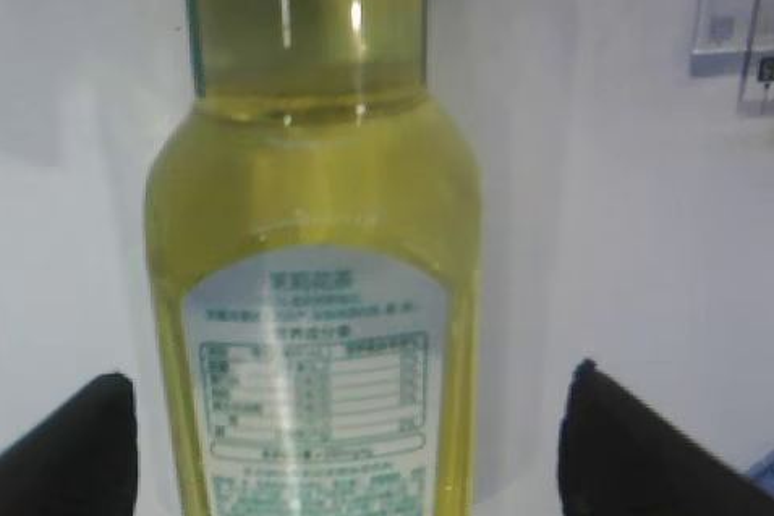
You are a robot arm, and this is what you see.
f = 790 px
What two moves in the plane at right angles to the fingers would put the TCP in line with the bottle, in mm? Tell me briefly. It needs 6 mm to the left and 31 mm up.
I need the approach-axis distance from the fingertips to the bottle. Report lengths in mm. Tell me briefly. Looks like 12 mm.
